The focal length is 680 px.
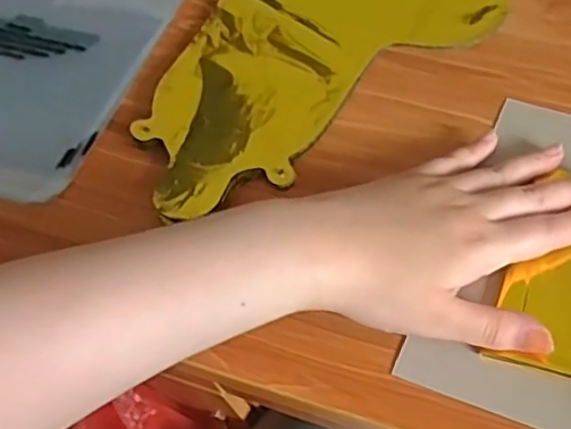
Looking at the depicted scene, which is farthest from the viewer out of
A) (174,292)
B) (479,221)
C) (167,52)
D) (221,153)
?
(167,52)

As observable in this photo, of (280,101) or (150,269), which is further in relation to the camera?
(280,101)

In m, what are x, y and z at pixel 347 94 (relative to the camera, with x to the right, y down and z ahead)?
(0.041, -0.075, 0.433)

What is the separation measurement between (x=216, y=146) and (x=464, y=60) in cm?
16.8

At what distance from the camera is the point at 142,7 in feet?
1.641

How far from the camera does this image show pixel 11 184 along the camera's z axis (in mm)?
430

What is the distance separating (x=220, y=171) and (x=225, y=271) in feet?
0.405

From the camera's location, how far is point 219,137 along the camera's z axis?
0.421 metres

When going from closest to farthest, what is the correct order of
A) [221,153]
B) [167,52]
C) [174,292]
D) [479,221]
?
[174,292]
[479,221]
[221,153]
[167,52]

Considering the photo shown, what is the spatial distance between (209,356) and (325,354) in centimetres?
5.8

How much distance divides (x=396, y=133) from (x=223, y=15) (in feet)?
0.516

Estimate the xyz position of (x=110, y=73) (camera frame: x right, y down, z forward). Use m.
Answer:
(-0.112, -0.092, 0.477)

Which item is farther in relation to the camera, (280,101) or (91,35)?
(91,35)

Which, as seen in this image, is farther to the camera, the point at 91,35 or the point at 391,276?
the point at 91,35

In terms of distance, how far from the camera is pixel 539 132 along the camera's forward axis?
0.394 metres

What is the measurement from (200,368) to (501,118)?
0.227 m

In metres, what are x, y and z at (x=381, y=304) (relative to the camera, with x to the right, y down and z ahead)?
(0.045, 0.042, 0.312)

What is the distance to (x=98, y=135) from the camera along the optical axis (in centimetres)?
44.9

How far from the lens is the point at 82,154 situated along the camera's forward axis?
0.442m

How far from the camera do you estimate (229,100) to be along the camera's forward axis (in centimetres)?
43.9

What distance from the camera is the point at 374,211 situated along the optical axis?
323 millimetres

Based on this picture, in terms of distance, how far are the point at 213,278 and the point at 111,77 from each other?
0.228 meters

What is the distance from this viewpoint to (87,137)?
0.449 meters
